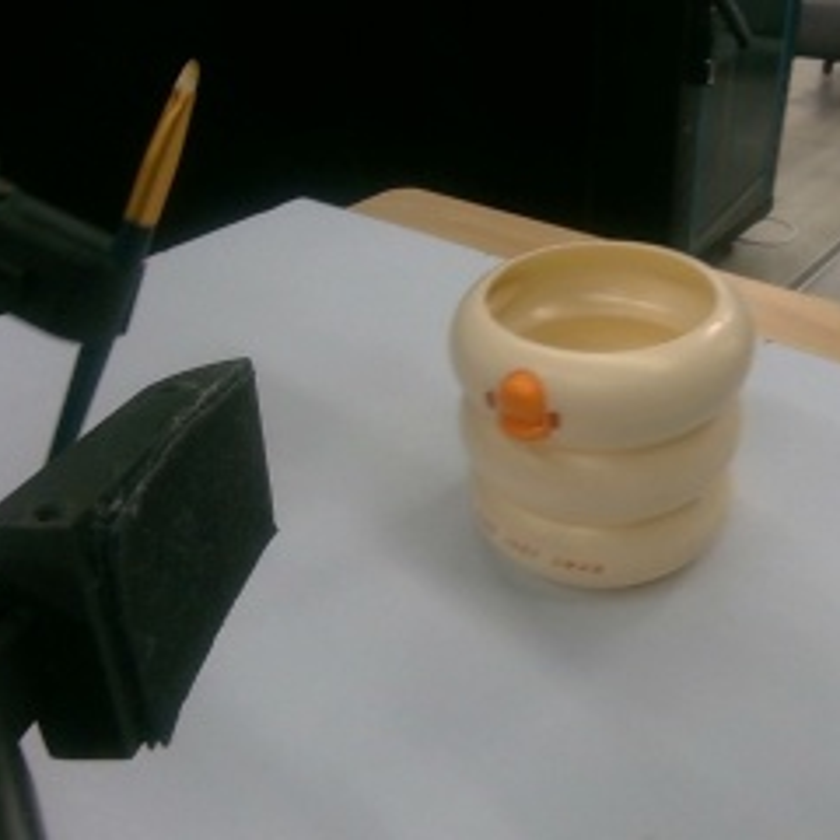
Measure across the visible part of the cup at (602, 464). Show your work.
True span ≈ 12.7 cm
Opposite edges: (602, 243), (602, 586)
Span in pixels = 586 - 243 = 343 px
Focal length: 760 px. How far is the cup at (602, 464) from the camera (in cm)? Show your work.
Depth = focal length · true span / span in pixels = 760 · 12.7 / 343 = 28.1 cm
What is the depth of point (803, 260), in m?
1.998
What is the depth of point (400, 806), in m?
0.220
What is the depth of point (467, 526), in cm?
31.0
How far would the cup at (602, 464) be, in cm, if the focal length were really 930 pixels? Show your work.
Depth = focal length · true span / span in pixels = 930 · 12.7 / 343 = 34.4 cm
